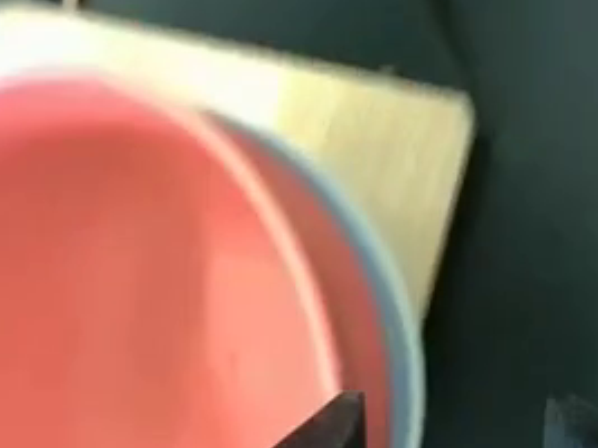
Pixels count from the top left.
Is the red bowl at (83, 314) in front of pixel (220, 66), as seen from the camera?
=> yep
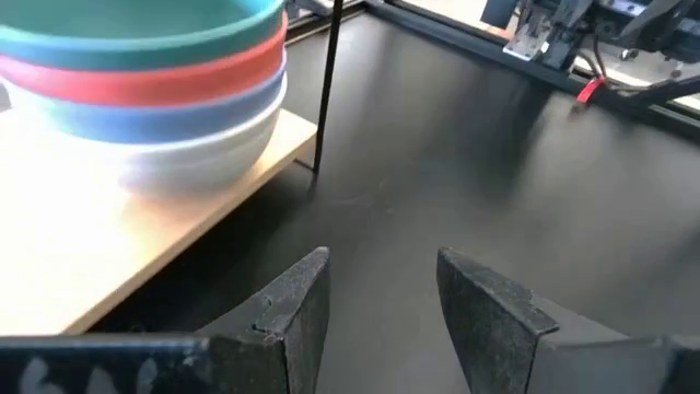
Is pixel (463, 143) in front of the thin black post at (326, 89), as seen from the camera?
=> nope
